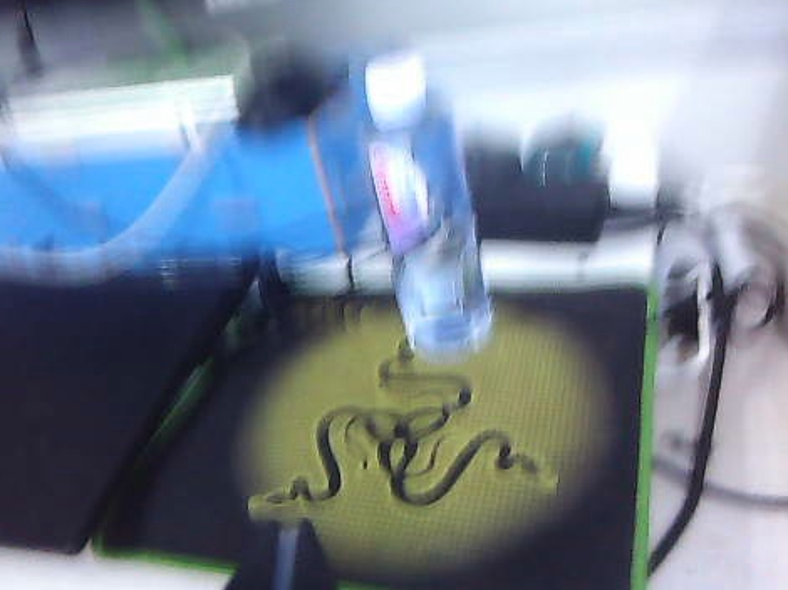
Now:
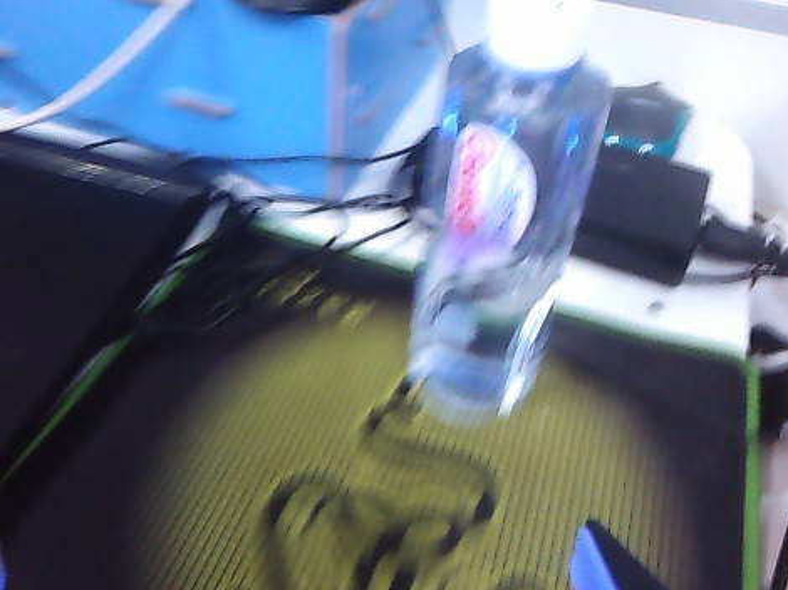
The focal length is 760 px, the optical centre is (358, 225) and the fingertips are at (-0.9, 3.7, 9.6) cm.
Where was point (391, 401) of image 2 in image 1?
[393, 356]
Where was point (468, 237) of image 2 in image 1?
[398, 222]
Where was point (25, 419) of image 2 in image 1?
[150, 416]
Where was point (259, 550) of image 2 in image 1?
[314, 453]
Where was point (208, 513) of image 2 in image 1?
[280, 441]
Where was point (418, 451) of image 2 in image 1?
[414, 379]
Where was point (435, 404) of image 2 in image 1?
[424, 352]
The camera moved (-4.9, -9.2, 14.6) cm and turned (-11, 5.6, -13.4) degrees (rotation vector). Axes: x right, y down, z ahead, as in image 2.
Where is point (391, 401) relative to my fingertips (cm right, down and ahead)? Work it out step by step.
Same point in image 1: (393, 356)
Lens distortion: small
Without the rotation = (393, 356) rotated by (11, -5.6, 13.4) degrees = (305, 206)
Parallax in y = 206 - 401 = -195 px
Pixels from centre = 206 - 225 = -19 px
Depth = (focal length * move down - pixels from centre * move ahead) / parallax = (760 * (-9.2) - (-19) * 14.6) / (-195) = (-6992 - (-277.4)) / (-195) = -6714.6 / (-195) = 34.4 cm
Right of the camera = (x - centre x) * depth / focal length = (391 - 358) * 34.4 / 760 = 1.5 cm
Down from the camera = (y - centre y) * depth / focal length = (401 - 225) * 34.4 / 760 = 8.0 cm
From the fingertips = (right, down, depth) - fingertips = (1.5, 8.0, 34.4) - (-0.9, 3.7, 9.6) = (2.4, 4.3, 24.8) cm
Would the fingertips close on that exact spot? no
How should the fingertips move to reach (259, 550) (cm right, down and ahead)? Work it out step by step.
Same point in image 1: (314, 453)
Lens distortion: small
Without the rotation = (314, 453) rotated by (11, -5.6, 13.4) degrees = (208, 280)
Parallax in y = 280 - 550 = -270 px
Pixels from centre = 280 - 225 = 55 px
Depth = (focal length * move down - pixels from centre * move ahead) / parallax = (760 * (-9.2) - 55 * 14.6) / (-270) = (-6992 - 803) / (-270) = -7795 / (-270) = 28.9 cm
Right of the camera = (x - centre x) * depth / focal length = (259 - 358) * 28.9 / 760 = -3.8 cm
Down from the camera = (y - centre y) * depth / focal length = (550 - 225) * 28.9 / 760 = 12.4 cm
From the fingertips = (right, down, depth) - fingertips = (-3.8, 12.4, 28.9) - (-0.9, 3.7, 9.6) = (-2.9, 8.7, 19.3) cm
Would the fingertips close on that exact spot? no
